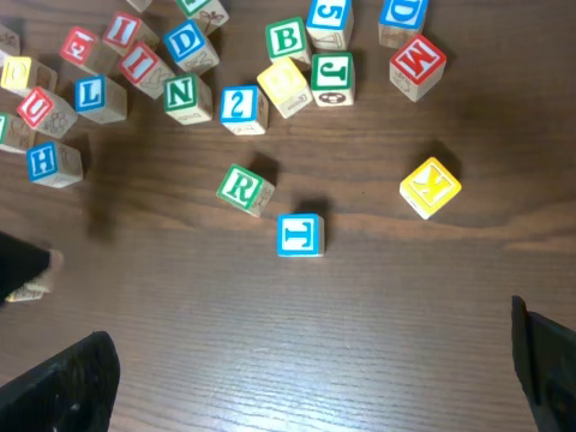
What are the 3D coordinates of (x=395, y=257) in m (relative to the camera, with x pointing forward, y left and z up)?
(0.293, -0.082, -0.031)

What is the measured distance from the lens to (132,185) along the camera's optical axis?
358 millimetres

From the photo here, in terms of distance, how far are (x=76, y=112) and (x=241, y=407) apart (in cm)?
31.2

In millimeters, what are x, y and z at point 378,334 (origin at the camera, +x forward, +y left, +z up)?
(289, -68, -89)

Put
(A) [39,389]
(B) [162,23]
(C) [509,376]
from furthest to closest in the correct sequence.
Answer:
(B) [162,23] > (C) [509,376] > (A) [39,389]

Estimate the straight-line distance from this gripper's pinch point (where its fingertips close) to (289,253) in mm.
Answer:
188

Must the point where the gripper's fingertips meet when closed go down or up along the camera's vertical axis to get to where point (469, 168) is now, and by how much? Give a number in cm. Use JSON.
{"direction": "up", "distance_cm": 7.0}

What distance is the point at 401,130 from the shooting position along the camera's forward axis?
304 millimetres

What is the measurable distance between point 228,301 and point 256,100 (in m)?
0.163

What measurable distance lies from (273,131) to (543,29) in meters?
0.224

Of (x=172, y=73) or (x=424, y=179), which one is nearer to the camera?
(x=424, y=179)

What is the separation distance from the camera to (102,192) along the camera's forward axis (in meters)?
0.365

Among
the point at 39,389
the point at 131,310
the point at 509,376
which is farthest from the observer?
the point at 131,310

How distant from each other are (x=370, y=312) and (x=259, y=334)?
0.089 m

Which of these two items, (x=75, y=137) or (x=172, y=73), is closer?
(x=172, y=73)

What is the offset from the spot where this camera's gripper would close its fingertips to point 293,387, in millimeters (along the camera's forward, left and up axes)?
(205, -1, -97)

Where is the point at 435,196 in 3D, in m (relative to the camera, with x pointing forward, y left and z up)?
(0.262, -0.101, 0.014)

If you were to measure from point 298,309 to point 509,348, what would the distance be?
0.154 metres

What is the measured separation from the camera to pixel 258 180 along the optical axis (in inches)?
11.64

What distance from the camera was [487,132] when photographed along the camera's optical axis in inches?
11.29

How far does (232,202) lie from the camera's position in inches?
11.80

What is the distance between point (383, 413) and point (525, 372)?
0.221 meters

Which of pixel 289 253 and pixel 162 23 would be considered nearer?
pixel 289 253

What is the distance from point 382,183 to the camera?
0.992 feet

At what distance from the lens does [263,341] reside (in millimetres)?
310

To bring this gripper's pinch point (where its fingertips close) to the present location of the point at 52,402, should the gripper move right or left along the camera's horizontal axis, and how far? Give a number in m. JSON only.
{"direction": "left", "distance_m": 0.048}

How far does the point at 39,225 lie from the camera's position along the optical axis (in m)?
0.378
